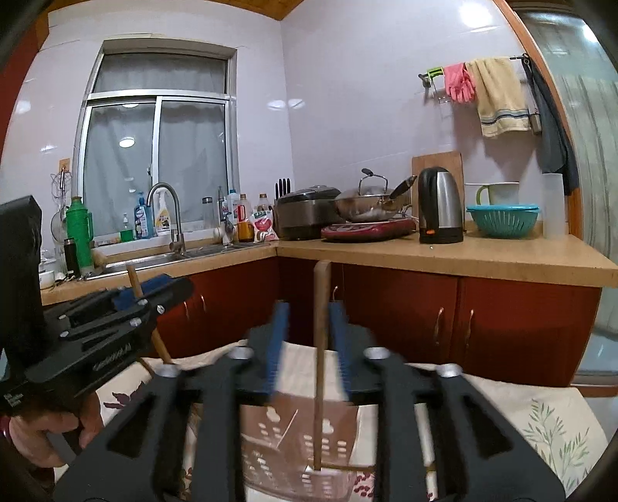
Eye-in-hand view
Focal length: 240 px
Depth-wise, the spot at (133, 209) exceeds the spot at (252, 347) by 38.6 in.
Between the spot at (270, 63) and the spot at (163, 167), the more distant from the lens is the spot at (270, 63).
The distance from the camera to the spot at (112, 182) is 43.2 in.
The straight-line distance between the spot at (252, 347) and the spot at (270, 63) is 85.1 in.
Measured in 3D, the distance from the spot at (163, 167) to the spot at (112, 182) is 14.9 in.
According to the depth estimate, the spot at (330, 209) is 42.5 in from the camera.
